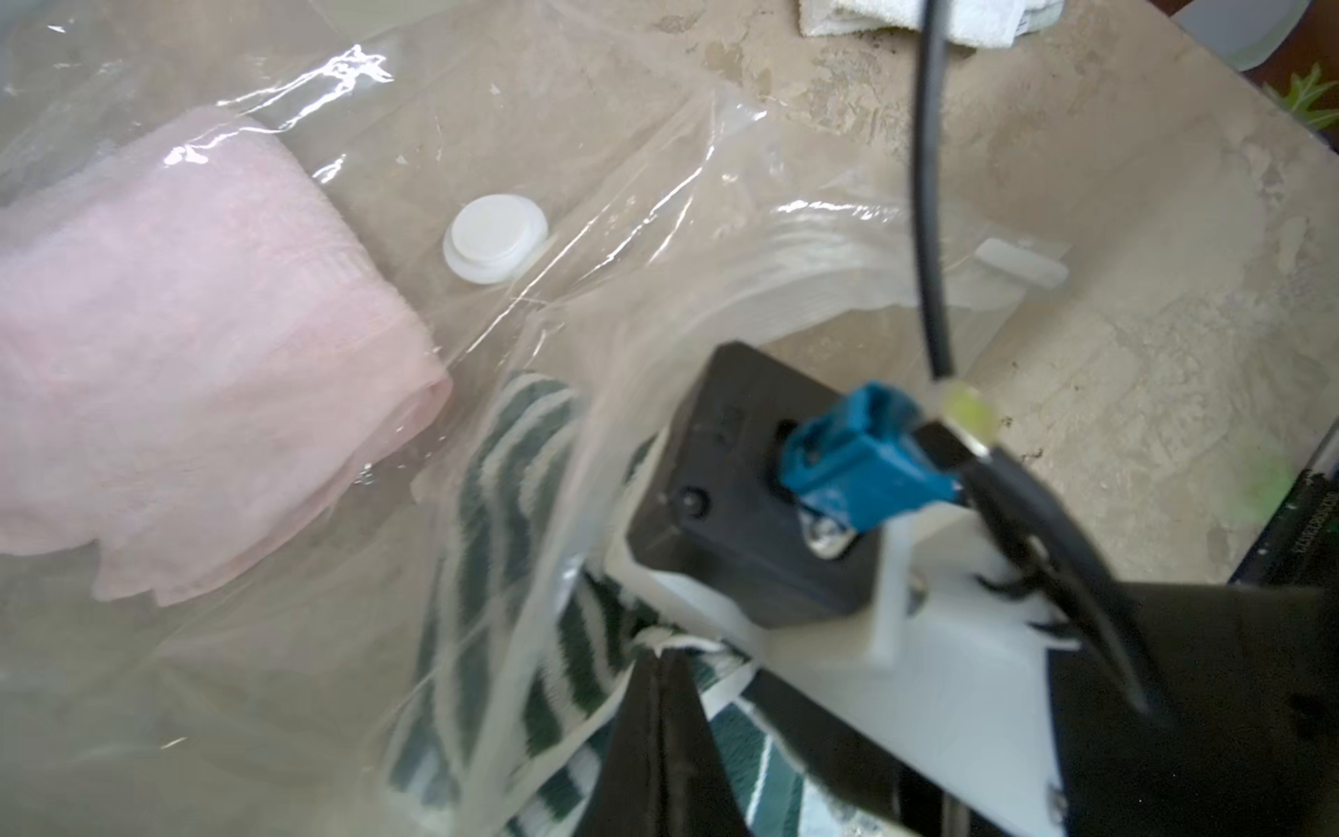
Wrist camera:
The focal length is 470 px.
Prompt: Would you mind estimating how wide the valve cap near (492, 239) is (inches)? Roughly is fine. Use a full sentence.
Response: The true width of the valve cap near (492, 239) is 2 in.

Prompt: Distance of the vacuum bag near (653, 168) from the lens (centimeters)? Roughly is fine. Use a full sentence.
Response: In camera coordinates, the vacuum bag near (653, 168) has a depth of 28 cm.

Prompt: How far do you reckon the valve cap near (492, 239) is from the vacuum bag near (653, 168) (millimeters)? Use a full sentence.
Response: The Euclidean distance from the valve cap near (492, 239) to the vacuum bag near (653, 168) measures 104 mm.

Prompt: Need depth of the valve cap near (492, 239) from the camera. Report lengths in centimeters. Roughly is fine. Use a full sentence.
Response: The valve cap near (492, 239) has a depth from the camera of 27 cm.

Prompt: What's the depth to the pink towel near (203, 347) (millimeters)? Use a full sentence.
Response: The camera is separated from the pink towel near (203, 347) by 231 mm.

